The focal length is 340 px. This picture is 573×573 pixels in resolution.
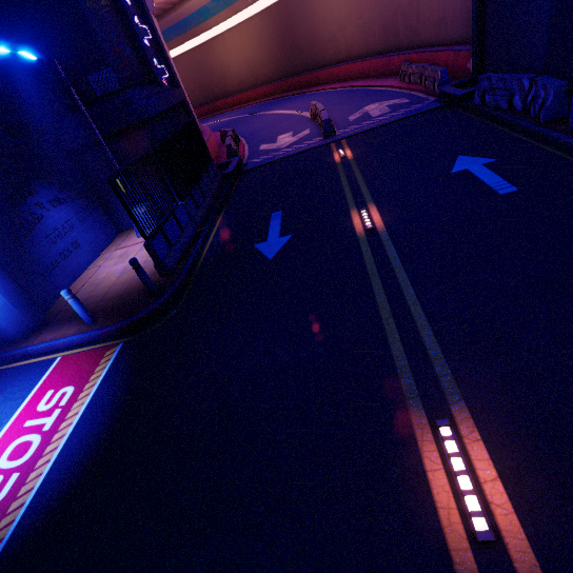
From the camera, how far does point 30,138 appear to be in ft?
35.0

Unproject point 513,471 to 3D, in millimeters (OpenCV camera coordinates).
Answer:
(2285, 1867, 3465)

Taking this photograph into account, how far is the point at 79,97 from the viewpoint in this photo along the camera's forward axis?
11541 mm

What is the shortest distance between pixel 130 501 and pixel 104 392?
255 centimetres

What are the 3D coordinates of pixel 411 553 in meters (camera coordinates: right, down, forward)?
(1.16, 2.50, 3.18)

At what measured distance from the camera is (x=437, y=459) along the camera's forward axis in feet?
12.3

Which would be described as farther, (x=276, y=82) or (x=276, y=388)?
(x=276, y=82)

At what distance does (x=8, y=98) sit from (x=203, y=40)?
3973 centimetres

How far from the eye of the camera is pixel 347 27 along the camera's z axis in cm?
2712

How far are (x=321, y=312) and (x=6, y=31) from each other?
13.5 metres

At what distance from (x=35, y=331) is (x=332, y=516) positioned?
923cm

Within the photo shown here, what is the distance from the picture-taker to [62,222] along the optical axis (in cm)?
1118

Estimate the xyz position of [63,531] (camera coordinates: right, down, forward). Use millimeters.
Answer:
(-2962, 3251, 4375)

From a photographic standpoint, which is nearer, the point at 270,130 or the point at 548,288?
the point at 548,288

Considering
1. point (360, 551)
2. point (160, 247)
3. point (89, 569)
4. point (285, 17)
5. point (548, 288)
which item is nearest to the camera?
point (360, 551)

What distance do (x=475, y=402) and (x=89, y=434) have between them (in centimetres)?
594

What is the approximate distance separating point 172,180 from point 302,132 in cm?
1127

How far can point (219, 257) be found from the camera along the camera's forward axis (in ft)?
31.3

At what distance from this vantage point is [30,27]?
34.2ft

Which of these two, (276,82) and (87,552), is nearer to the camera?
(87,552)

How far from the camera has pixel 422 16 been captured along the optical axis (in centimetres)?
1945

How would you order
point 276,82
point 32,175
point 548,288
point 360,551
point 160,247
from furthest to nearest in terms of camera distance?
point 276,82, point 32,175, point 160,247, point 548,288, point 360,551

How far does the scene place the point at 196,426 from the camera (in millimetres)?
5094
